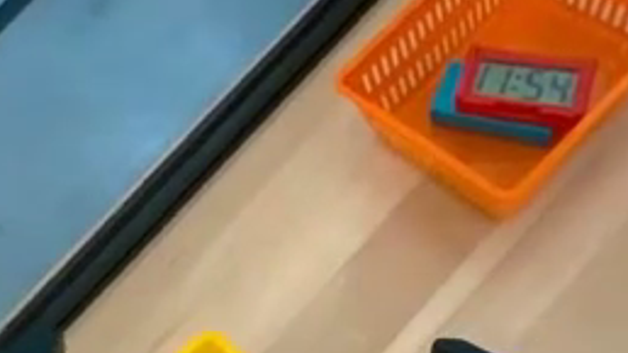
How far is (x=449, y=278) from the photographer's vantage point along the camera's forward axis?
418 mm

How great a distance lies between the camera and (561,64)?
1.410 feet

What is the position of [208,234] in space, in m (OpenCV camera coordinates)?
(-0.062, 0.034, 0.452)

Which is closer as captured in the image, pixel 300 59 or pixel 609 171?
pixel 609 171

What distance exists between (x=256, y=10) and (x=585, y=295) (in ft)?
4.51

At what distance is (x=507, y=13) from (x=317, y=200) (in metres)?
0.15

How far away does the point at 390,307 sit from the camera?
1.362ft

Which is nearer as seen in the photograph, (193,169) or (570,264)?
(570,264)

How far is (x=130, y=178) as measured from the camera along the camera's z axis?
5.010 feet

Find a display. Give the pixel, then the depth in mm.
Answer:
[524,93], 426 mm

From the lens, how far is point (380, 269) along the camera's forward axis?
1.398 feet

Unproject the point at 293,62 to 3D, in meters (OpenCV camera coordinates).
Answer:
(-0.015, -0.069, 0.489)

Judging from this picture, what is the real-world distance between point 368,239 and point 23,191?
128.8cm

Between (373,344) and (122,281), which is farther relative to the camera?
(122,281)

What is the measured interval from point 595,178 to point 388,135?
4.15 inches

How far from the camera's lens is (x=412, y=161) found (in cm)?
45.4

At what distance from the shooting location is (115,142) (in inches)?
62.27

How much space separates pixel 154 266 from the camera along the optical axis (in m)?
0.45
